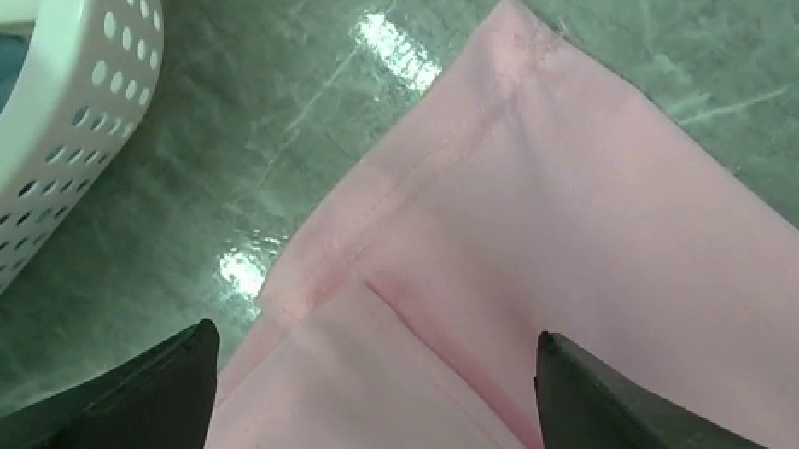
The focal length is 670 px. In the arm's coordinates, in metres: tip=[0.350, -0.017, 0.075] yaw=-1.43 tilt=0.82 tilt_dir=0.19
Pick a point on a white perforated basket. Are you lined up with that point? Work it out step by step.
White perforated basket: at (84, 89)
Going straight down, the gripper lands at: (396, 307)
Error right in the image ≈ -0.061 m
Error up in the image ≈ 0.054 m
Image right, in the arm's axes = (cos(yaw), sin(yaw)) = (cos(-1.43), sin(-1.43)) = (0.140, -0.990)
Image up, in the arm's axes = (-sin(yaw), cos(yaw)) = (0.990, 0.140)
Move = error right · image right + error up · image up = -0.061 · (0.140, -0.990) + 0.054 · (0.990, 0.140) = (0.045, 0.068) m
Goal = tip + move = (0.350, -0.017) + (0.045, 0.068) = (0.395, 0.051) m
Length of the move = √(0.045² + 0.068²) = 0.082 m
Lined up (within 0.02 m)? 0.082 ≥ 0.02, so no
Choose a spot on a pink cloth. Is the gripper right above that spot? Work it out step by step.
Pink cloth: at (535, 200)
Going straight down, the gripper lands at: (396, 307)
Error right in the image ≈ 0.043 m
Error up in the image ≈ 0.034 m
Image right, in the arm's axes = (cos(yaw), sin(yaw)) = (cos(-1.43), sin(-1.43)) = (0.140, -0.990)
Image up, in the arm's axes = (-sin(yaw), cos(yaw)) = (0.990, 0.140)
Move = error right · image right + error up · image up = 0.043 · (0.140, -0.990) + 0.034 · (0.990, 0.140) = (0.040, -0.038) m
Goal = tip + move = (0.350, -0.017) + (0.040, -0.038) = (0.390, -0.055) m
Length of the move = √(0.040² + (-0.038)²) = 0.055 m
Lined up (within 0.02 m)? 0.055 ≥ 0.02, so no
